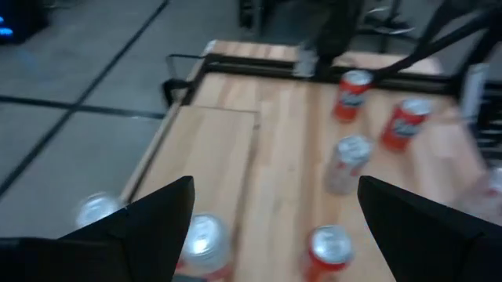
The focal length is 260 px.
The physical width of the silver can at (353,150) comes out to 5.5 cm.
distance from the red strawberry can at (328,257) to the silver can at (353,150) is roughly 19.7 cm
